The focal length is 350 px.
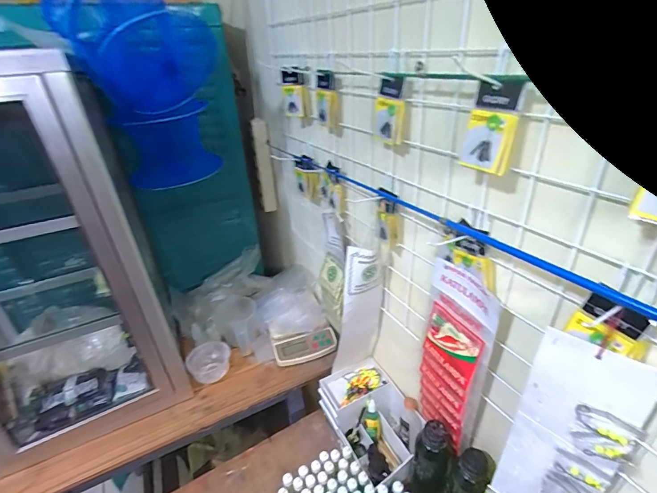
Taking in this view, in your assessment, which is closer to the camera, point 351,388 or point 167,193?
point 351,388

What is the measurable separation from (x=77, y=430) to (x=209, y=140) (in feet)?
2.333

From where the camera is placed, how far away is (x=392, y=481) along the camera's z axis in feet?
2.162

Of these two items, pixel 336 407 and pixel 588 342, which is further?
pixel 336 407

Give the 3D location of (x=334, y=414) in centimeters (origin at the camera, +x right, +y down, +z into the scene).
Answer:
(1.3, 35.5, 74.1)

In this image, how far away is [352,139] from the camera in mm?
630

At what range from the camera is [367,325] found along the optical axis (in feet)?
2.437

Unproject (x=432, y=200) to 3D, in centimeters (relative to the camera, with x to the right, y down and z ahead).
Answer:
(15.2, -6.7, 50.7)

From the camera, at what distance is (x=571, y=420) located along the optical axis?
36.7 cm

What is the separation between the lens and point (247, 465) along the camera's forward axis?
0.747 m

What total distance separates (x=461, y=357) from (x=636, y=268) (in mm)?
257

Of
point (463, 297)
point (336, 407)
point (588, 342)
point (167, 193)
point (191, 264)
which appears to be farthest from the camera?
point (191, 264)

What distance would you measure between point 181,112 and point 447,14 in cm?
51.6

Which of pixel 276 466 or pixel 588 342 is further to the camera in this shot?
pixel 276 466

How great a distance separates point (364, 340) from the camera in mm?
787

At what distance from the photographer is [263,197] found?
40.75 inches

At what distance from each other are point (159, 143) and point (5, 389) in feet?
1.876

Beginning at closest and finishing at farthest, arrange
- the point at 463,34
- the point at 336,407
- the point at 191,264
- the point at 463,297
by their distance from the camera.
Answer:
the point at 463,34, the point at 463,297, the point at 336,407, the point at 191,264

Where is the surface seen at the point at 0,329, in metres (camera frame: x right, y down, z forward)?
(-0.729, 0.183, 0.797)

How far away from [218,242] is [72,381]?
0.518 m

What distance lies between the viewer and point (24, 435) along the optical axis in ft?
2.302

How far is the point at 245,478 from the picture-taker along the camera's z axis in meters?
0.727

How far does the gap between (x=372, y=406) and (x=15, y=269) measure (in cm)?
91.2
